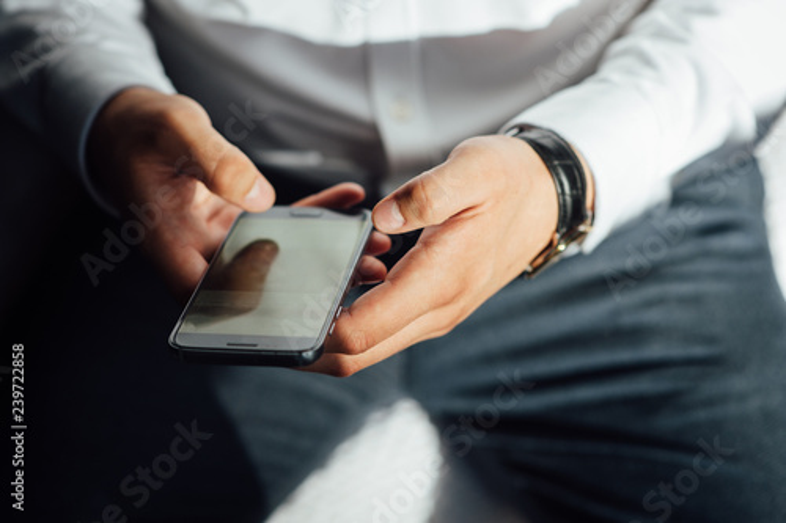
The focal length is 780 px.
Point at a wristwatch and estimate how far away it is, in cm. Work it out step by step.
Location: (565, 193)
Edges: (550, 131), (565, 250)
Size in pixels = √((565 − 550)² + (250 − 131)²) = 120 px
Physical size ≈ 6.7 cm
Depth = focal length × physical size ÷ size in pixels = 780 × 6.7 ÷ 120 = 43.5 cm
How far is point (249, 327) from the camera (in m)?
0.349
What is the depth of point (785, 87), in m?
0.523
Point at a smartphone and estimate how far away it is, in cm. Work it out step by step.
Location: (274, 288)
Edges: (186, 360), (368, 211)
Size in pixels = √((368 − 186)² + (360 − 211)²) = 235 px
Physical size ≈ 11.1 cm
Depth = focal length × physical size ÷ size in pixels = 780 × 11.1 ÷ 235 = 36.8 cm
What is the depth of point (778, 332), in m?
0.475
